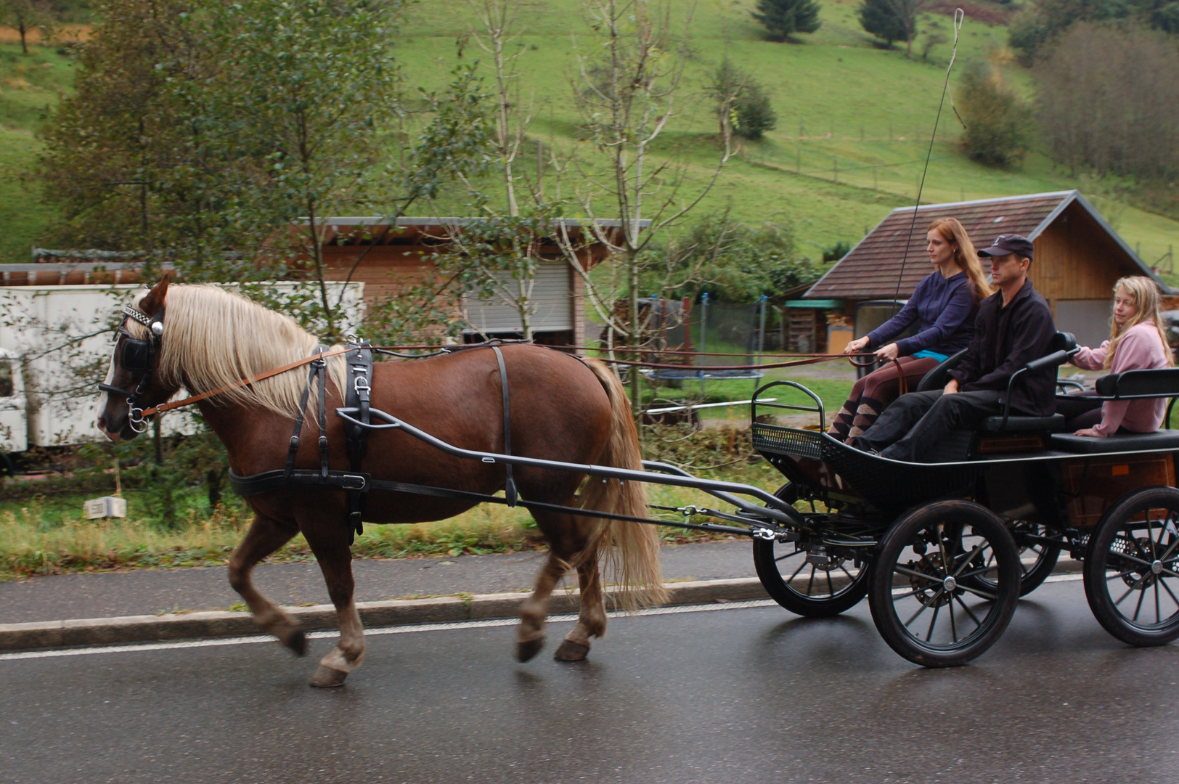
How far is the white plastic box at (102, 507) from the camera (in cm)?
803.1
